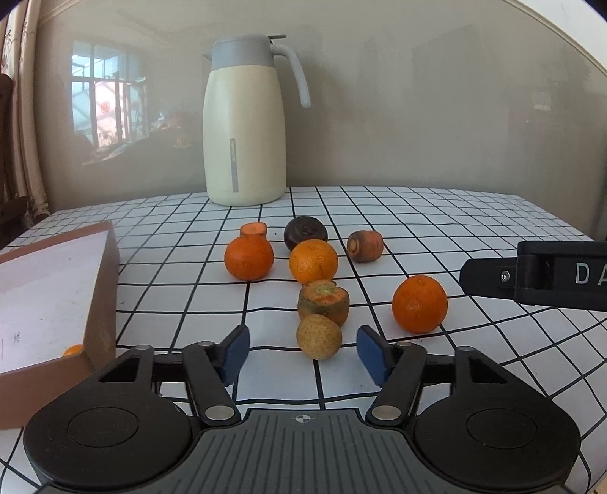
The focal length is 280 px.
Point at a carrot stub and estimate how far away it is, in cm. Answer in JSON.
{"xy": [323, 302], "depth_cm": 17.6}
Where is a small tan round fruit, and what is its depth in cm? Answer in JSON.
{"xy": [319, 336], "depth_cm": 15.3}
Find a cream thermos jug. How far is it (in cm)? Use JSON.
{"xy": [245, 125], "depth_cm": 35.8}
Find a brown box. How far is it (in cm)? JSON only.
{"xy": [99, 289], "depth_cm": 15.5}
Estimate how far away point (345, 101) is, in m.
0.47
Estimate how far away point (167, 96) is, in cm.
43.6
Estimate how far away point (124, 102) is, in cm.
42.5
